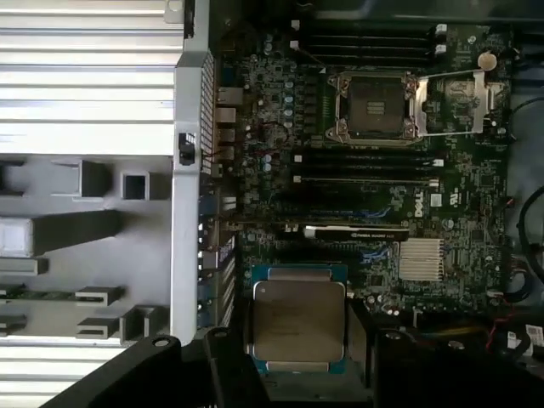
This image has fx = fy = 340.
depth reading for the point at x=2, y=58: 0.38 metres
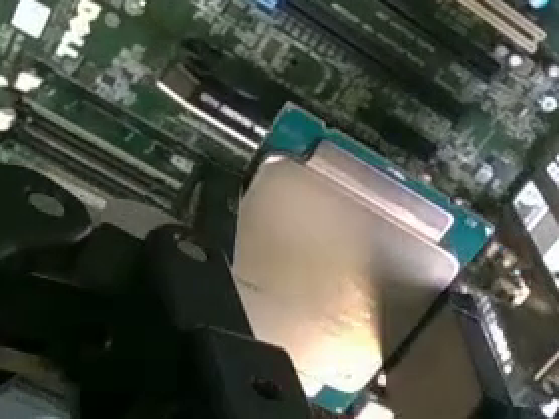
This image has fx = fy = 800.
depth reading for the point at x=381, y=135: 0.35 metres
